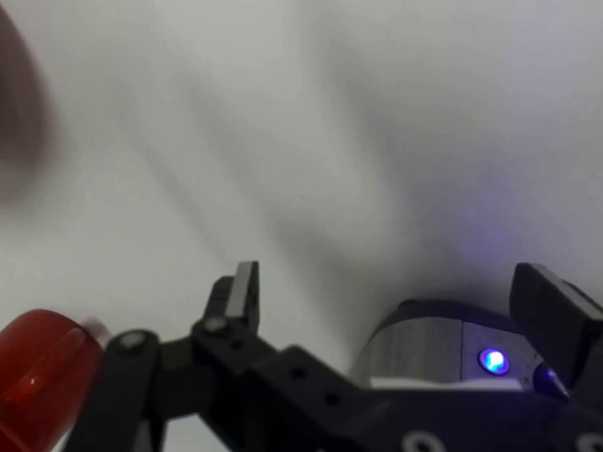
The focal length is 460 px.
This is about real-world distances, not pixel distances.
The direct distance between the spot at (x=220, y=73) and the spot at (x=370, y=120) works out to 7 centimetres.
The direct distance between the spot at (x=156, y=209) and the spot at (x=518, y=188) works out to 18 centimetres.
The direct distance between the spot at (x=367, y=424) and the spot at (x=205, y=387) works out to 5 centimetres.
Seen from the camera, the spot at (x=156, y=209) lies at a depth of 25 centimetres.
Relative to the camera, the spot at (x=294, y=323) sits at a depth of 26 centimetres.
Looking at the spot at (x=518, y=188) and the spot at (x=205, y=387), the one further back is the spot at (x=518, y=188).
